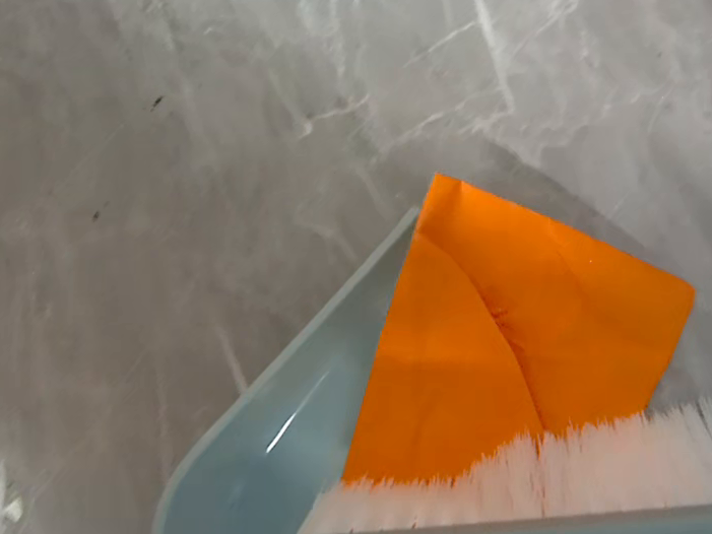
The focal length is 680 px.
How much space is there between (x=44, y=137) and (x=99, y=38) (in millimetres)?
40

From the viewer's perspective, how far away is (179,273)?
0.821 ft

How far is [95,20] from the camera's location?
28.4 centimetres

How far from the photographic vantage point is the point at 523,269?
187 millimetres

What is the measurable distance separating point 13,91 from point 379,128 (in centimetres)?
15.7

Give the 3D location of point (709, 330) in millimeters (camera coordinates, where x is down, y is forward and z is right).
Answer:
(16, 168, 93)

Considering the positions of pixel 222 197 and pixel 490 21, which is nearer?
pixel 490 21

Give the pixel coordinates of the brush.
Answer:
(536, 462)

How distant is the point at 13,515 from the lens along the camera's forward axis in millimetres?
268

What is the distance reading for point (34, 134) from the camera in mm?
290

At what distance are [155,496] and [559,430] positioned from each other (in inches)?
5.19

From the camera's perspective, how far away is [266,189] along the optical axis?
239 millimetres

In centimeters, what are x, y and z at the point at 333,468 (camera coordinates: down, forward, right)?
(5.3, 21.1, -0.4)

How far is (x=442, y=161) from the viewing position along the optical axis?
210 millimetres

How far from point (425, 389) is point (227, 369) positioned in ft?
0.24

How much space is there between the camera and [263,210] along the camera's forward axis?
0.781 feet

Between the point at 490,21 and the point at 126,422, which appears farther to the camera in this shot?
the point at 126,422

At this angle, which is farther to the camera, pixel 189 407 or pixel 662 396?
pixel 189 407
